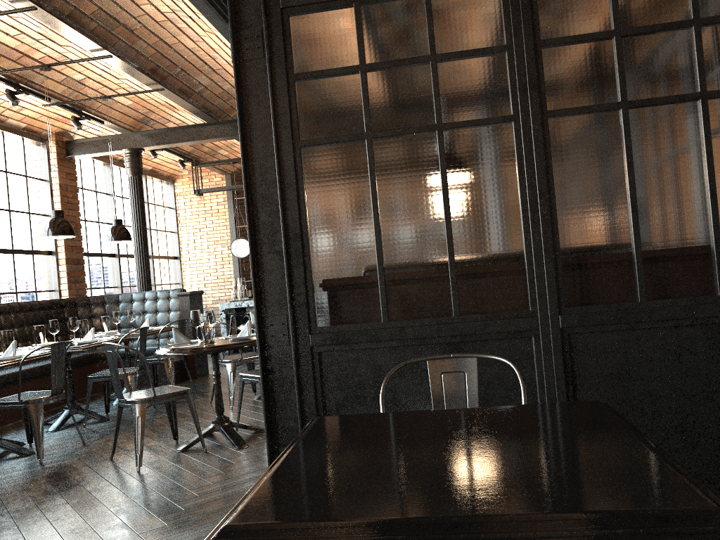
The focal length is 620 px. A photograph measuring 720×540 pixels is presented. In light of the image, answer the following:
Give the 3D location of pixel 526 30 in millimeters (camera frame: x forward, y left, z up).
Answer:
(2637, -706, 1013)

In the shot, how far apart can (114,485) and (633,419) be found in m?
3.01

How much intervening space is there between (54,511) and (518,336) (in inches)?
107

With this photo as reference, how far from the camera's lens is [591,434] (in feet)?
4.51

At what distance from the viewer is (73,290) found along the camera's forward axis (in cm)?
899

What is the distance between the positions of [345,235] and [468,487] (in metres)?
1.76

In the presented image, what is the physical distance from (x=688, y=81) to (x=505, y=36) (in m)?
0.77

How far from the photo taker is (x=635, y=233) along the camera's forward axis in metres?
2.59

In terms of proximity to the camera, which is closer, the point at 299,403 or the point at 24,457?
the point at 299,403

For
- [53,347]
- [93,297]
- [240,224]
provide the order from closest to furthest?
[53,347] < [93,297] < [240,224]

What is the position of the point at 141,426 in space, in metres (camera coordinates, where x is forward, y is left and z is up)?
(4.18, 1.46, -1.05)

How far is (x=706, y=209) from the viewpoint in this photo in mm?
2564

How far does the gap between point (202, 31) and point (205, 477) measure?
4211 millimetres

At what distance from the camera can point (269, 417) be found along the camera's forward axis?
2816mm

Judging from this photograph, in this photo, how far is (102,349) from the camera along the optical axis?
820 centimetres

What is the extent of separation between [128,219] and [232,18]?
9.08 m

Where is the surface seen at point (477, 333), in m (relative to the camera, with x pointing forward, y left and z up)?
(2.67, -0.50, -0.27)

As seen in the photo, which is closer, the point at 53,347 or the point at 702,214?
the point at 702,214

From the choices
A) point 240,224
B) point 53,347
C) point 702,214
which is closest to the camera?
point 702,214

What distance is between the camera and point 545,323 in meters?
2.63

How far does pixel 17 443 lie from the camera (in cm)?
511

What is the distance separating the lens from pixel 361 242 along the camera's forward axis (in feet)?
9.07

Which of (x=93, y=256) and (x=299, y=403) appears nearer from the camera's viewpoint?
(x=299, y=403)
